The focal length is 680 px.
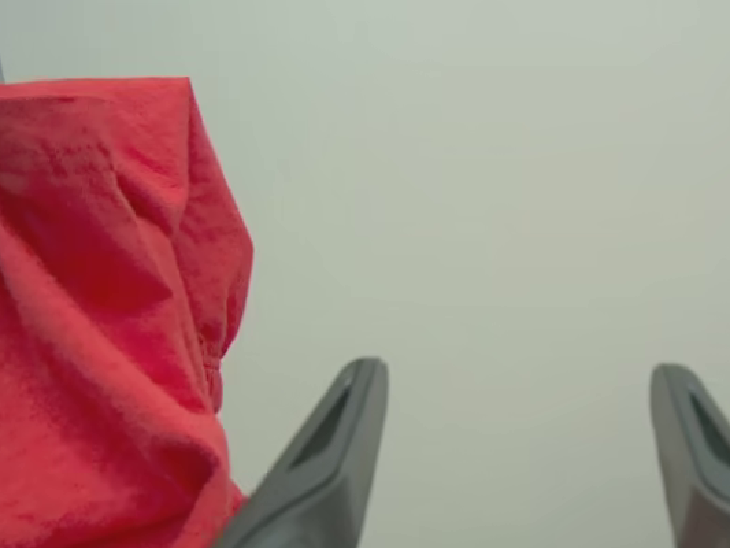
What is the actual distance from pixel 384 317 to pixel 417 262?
7.6 centimetres

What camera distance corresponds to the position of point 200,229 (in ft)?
0.737

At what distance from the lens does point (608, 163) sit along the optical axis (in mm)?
637

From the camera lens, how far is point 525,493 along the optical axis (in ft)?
2.461

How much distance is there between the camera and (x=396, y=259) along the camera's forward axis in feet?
2.448

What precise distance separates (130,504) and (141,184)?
8.2cm

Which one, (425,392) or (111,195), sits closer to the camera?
(111,195)

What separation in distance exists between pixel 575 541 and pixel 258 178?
550 mm

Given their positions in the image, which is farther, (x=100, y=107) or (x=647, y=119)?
(x=647, y=119)

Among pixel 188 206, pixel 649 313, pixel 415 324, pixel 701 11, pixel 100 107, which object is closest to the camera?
pixel 100 107

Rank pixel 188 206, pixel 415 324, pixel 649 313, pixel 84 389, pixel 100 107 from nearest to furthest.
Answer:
pixel 84 389 < pixel 100 107 < pixel 188 206 < pixel 649 313 < pixel 415 324

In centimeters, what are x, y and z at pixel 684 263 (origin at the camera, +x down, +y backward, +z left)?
(-1.4, -62.8, -31.4)

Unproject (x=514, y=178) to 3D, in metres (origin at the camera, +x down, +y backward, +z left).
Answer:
(-0.097, -0.677, -0.148)

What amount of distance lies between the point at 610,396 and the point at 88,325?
616 millimetres

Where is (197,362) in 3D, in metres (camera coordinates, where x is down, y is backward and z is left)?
(0.024, -0.194, 0.044)

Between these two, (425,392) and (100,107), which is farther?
(425,392)

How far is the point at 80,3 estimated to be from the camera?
81.9 centimetres

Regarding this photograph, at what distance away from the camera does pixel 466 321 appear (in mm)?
730

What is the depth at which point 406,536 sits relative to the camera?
2.707 ft

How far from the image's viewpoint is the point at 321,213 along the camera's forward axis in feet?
2.516

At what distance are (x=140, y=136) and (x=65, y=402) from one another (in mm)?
74

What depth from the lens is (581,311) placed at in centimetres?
67.9

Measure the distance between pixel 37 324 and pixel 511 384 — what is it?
0.608m
